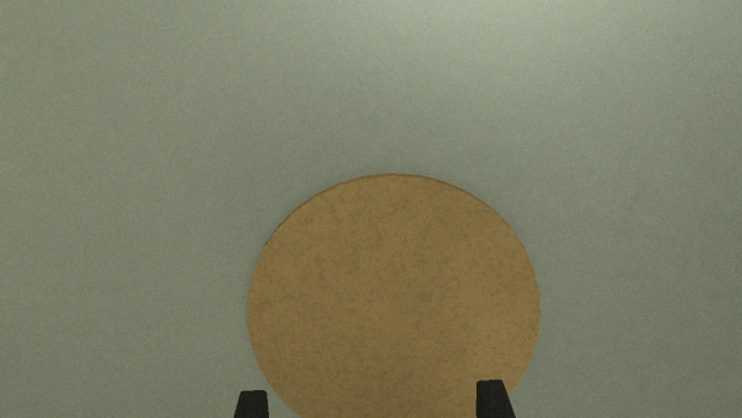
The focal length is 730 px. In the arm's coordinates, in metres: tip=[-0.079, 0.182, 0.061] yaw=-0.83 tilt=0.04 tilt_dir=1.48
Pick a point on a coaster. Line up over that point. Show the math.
Coaster: pixel (392, 301)
Spot straight below the gripper: (373, 307)
Error right in the image ≈ 0.006 m
Error up in the image ≈ 0.002 m
Image right, in the arm's axes = (cos(yaw), sin(yaw)) = (cos(-0.83), sin(-0.83)) = (0.675, -0.738)
Image up, in the arm's axes = (-sin(yaw), cos(yaw)) = (0.738, 0.675)
Move = error right × image right + error up × image up = 0.006 × (0.675, -0.738) + 0.002 × (0.738, 0.675) = (0.006, -0.003) m
New position = tip + move = (-0.079, 0.182) + (0.006, -0.003) = (-0.073, 0.179) m
Distance to move = √(0.006² + (-0.003)²) = 0.007 m
Already lined up (within 0.02 m)? 0.007 < 0.02, so yes
